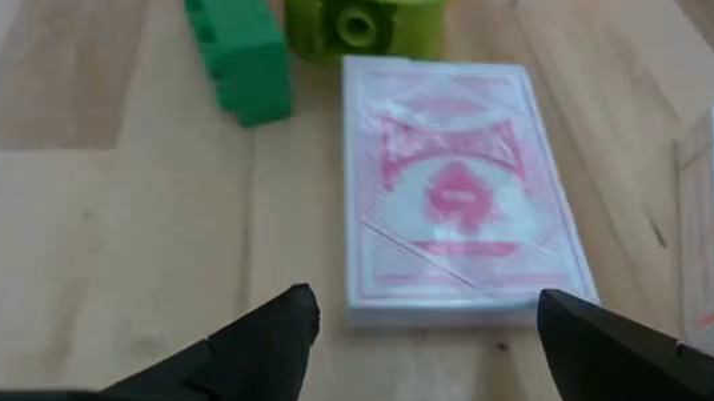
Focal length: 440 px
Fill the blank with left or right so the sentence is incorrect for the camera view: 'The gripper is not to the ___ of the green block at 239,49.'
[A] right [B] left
[A] right
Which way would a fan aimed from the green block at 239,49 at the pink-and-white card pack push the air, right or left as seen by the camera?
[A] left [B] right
[B] right
